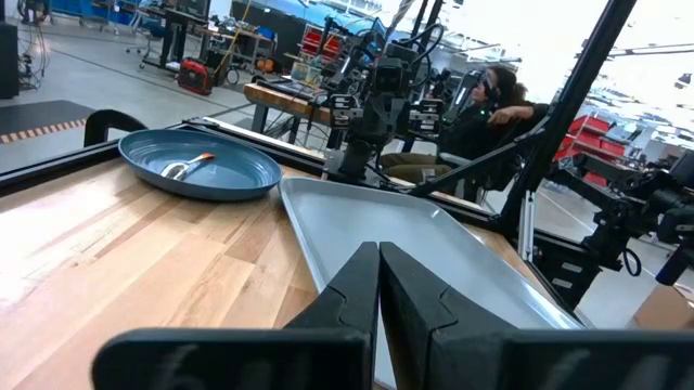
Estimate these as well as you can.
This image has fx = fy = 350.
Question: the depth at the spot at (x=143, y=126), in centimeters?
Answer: 60.9 cm

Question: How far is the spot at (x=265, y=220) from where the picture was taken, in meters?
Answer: 0.512 m

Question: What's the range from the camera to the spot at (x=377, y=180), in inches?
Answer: 30.8 in

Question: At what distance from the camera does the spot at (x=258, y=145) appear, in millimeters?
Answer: 793 mm

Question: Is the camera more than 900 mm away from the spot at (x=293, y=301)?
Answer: no

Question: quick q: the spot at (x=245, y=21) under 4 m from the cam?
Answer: no

